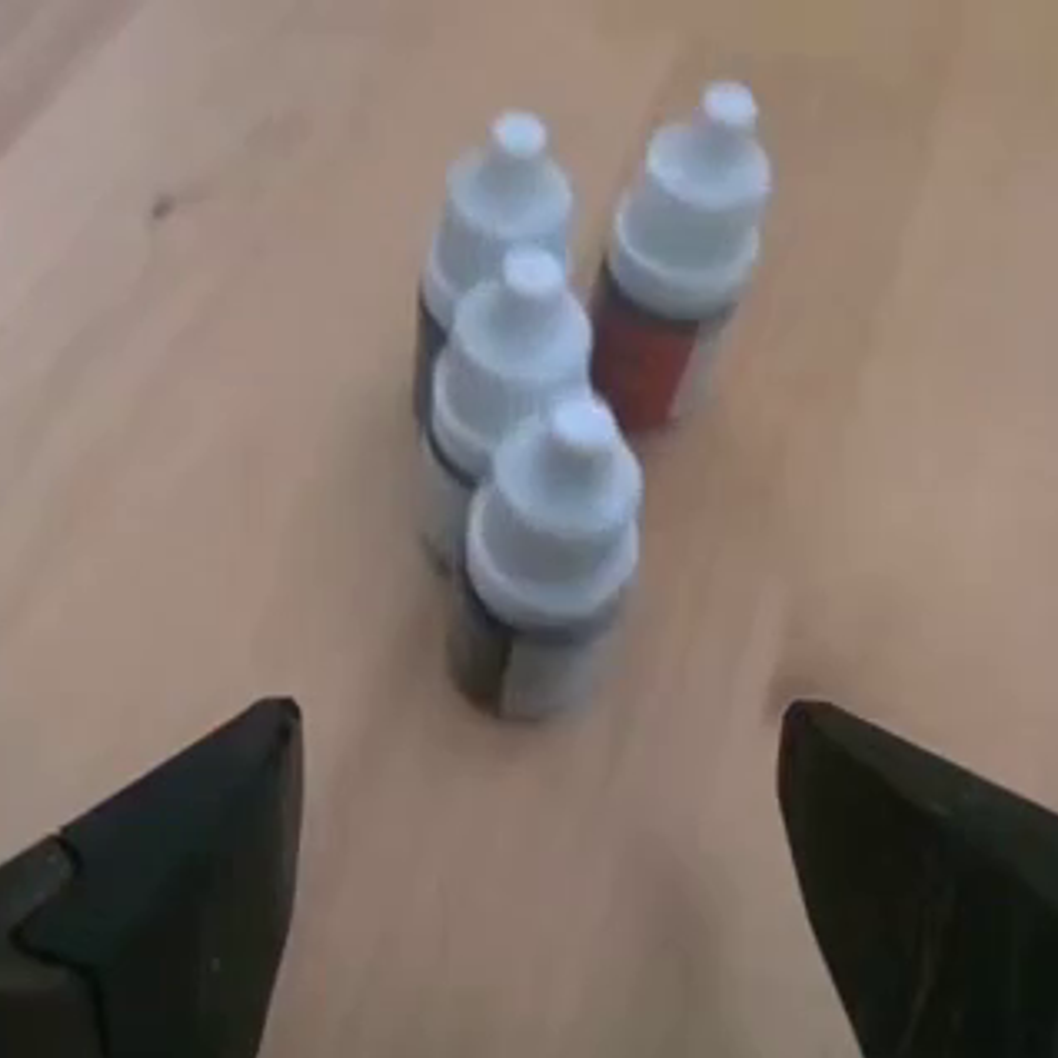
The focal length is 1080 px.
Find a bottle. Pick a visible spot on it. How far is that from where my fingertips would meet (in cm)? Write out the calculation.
Where the fingertips would meet: at (533, 777), depth ≈ 10.9 cm
Bottle: at (680, 264), depth ≈ 12.6 cm
Ahead = object depth − fingertip depth = 12.6 − 10.9 = 1.7 cm
Right of the fingertips ≈ 1.9 cm
Down from the fingertips ≈ -5.7 cm
Distance = √(ahead² + right² + down²) = √(1.7² + 1.9² + (-5.7)²) = 6.2 cm
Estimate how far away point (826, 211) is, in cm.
17.6
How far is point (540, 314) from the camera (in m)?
0.106
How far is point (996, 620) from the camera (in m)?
0.141
